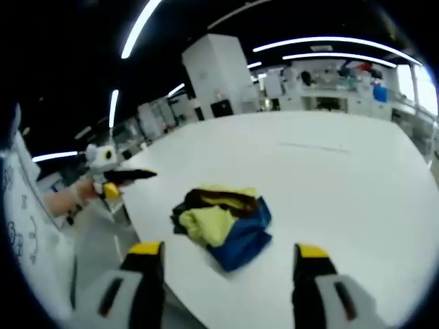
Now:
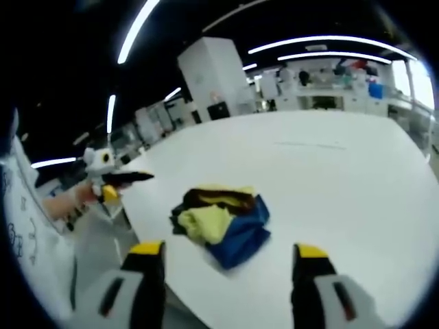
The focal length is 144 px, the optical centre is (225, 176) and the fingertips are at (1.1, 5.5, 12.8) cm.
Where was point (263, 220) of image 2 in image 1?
[265, 223]
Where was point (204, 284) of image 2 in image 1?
[204, 286]
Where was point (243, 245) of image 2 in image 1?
[244, 248]
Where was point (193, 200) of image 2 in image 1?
[195, 200]
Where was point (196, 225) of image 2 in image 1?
[197, 225]
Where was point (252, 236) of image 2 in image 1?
[254, 239]
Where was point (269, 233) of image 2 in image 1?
[271, 236]
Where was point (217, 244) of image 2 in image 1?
[218, 247]
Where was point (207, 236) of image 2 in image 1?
[208, 238]
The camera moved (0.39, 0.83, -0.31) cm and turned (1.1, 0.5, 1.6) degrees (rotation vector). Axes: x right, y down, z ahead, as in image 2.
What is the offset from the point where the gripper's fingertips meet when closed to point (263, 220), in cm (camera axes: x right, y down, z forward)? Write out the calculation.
Same point in image 1: (265, 223)
Lens distortion: small
Corrected for the turn = (265, 223) rotated by (-1.1, -0.5, -1.6) degrees = (265, 225)
Parallax in y = 225 − 220 = 5 px, too small to triangulate
Depth ≈ 23.7 cm
Right of the camera ≈ 6.5 cm
Down from the camera ≈ 7.7 cm
Offset = (right, down, depth) − fingertips = (6.5, 7.7, 23.7) − (1.1, 5.5, 12.8) = (5.4, 2.2, 10.9) cm
Would the fingertips close on that exact spot? no
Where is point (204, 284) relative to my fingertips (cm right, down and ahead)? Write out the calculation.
Same point in image 1: (204, 286)
Lens distortion: too large to triangulate
Depth ≈ 19.1 cm
Right of the camera ≈ -3.5 cm
Down from the camera ≈ 18.3 cm
Offset = (right, down, depth) − fingertips = (-3.5, 18.3, 19.1) − (1.1, 5.5, 12.8) = (-4.6, 12.8, 6.3) cm
Would the fingertips close on that exact spot? no
